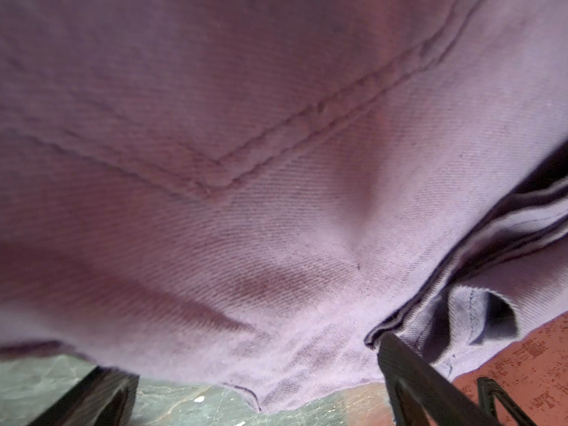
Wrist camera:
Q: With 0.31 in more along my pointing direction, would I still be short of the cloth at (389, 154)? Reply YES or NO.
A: YES.
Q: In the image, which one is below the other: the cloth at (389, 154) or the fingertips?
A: The fingertips.
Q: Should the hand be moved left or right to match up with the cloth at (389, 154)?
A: Right.
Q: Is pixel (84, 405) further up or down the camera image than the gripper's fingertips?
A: Down.
